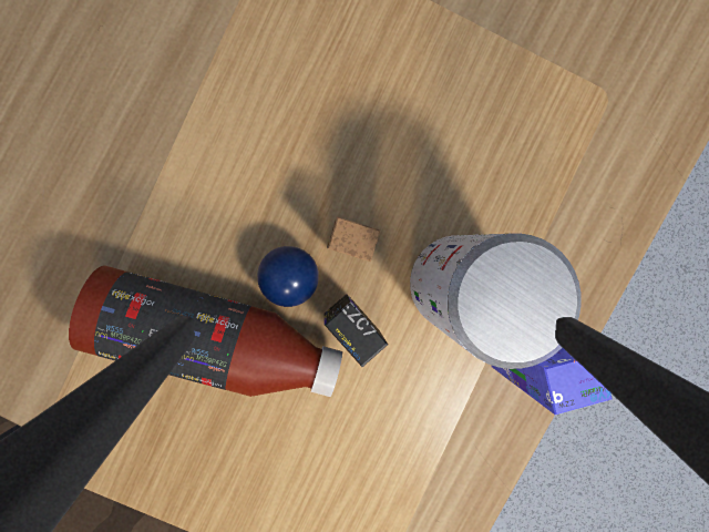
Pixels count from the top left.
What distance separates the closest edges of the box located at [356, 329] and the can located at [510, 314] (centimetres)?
3.0
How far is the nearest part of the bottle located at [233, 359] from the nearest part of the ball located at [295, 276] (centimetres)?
0.5
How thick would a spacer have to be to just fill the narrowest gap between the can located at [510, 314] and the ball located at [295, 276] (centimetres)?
6.3
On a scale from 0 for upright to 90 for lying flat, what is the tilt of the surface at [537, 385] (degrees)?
0
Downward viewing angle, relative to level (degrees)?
86
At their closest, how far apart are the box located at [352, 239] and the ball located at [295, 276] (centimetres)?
1.2
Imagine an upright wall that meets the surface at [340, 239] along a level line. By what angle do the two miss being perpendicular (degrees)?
0
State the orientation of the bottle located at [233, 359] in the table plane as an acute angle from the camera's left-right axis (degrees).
16
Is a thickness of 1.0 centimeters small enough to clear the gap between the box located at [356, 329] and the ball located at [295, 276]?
yes
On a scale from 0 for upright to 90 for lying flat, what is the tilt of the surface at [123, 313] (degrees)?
73
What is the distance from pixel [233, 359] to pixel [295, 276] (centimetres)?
6.2
